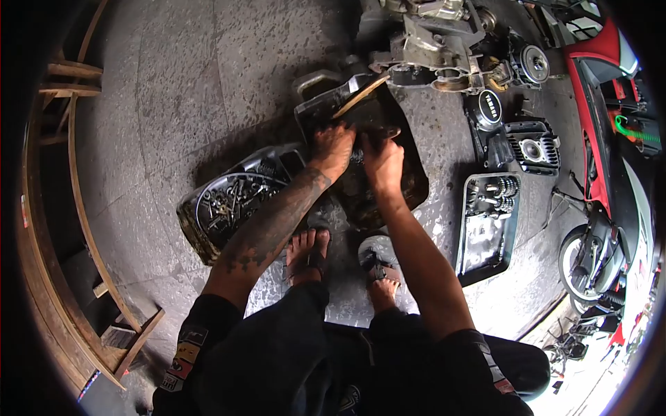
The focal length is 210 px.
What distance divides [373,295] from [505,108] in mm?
684

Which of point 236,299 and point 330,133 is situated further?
point 330,133

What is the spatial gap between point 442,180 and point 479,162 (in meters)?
0.134

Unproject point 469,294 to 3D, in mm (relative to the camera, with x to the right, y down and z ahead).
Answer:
(456, 317, 630)

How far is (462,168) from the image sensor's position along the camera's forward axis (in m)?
0.509

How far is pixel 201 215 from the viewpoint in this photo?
0.445 meters

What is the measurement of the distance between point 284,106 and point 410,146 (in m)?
0.283

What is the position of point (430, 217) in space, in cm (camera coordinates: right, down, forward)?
(23.1, 2.7, 53.2)

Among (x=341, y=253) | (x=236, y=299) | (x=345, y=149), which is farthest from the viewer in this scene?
(x=341, y=253)

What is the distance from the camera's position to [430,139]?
481 millimetres

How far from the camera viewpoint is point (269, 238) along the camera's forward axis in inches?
10.69

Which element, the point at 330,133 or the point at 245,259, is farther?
the point at 330,133

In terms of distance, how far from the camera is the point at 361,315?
58.4 cm

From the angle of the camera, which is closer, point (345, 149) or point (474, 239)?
point (345, 149)

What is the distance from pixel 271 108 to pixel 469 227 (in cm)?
61.7

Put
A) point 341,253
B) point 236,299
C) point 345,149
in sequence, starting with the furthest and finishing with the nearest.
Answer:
1. point 341,253
2. point 345,149
3. point 236,299

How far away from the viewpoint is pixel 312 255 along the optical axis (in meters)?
0.465

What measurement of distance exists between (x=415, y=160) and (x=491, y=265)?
1.660 feet

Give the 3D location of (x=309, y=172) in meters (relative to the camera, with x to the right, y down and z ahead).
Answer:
(-0.052, -0.053, 0.329)

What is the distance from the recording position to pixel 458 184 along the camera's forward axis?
0.520 metres

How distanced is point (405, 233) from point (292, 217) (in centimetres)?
17.3

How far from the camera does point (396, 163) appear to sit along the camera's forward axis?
35.3cm

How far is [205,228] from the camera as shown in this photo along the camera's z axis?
0.444m
